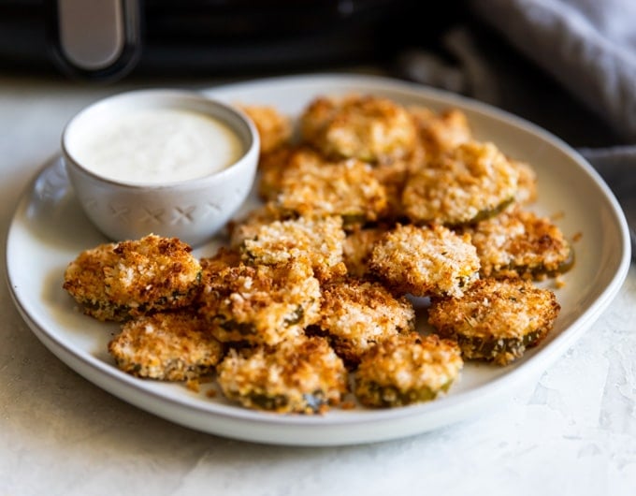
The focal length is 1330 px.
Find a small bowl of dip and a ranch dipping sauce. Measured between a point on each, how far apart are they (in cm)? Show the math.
Small bowl of dip: pixel (161, 163), depth: about 56.6 cm
Ranch dipping sauce: pixel (159, 146), depth: about 57.8 cm
Offset across the image: about 0.8 cm
Depth offset = 57.8 - 56.6 = 1.2 cm
Straight-line distance = sqrt(offset across the image^2 + depth offset^2) = sqrt(0.8^2 + 1.2^2) = 1.4 cm
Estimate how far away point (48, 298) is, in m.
0.535
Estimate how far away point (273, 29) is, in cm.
68.8
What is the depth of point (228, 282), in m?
0.503
